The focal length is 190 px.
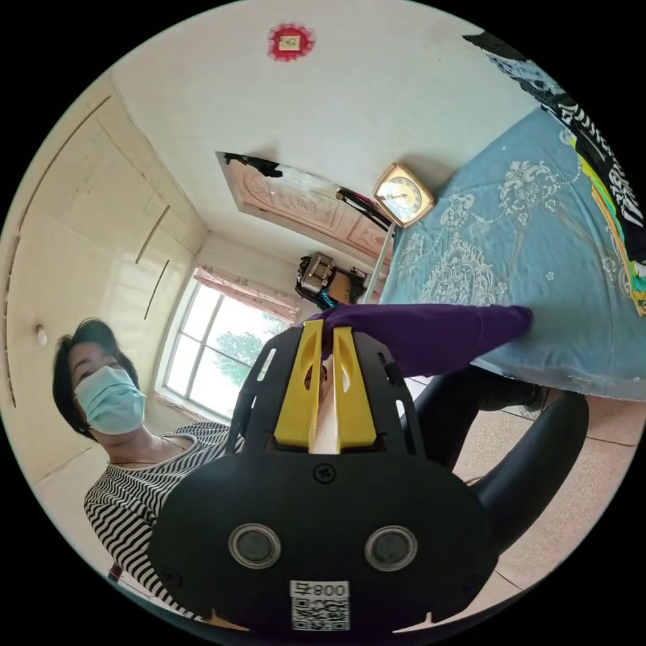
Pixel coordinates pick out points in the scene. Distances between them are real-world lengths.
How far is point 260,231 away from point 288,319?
1.75 metres

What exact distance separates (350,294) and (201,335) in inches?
133.65

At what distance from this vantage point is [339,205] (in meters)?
1.89

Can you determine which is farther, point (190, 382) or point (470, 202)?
point (190, 382)

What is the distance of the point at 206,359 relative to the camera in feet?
12.45

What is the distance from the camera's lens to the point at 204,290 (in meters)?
3.79

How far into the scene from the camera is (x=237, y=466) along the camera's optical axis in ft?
0.14

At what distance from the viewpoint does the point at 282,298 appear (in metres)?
3.73

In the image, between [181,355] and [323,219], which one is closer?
[323,219]

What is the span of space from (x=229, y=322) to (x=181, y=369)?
1746mm

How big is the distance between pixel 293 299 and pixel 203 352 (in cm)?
243.0

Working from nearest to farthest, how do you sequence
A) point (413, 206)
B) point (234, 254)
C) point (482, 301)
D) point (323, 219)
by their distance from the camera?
1. point (482, 301)
2. point (413, 206)
3. point (323, 219)
4. point (234, 254)

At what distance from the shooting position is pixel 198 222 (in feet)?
9.95

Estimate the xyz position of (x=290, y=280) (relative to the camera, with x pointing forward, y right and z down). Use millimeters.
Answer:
(3802, -756, -981)

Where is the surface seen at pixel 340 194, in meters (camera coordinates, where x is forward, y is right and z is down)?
(1.601, 0.130, -1.324)

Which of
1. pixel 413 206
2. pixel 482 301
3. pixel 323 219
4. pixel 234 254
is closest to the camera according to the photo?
pixel 482 301

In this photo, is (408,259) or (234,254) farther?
(234,254)

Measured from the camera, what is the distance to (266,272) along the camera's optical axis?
372.7 centimetres

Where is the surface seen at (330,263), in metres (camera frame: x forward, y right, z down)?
(2.990, 0.050, -1.059)

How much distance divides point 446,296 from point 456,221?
481 mm

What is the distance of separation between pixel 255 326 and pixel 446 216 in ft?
12.51

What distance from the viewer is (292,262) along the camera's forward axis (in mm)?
3809

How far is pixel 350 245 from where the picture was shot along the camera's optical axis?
2.68 m
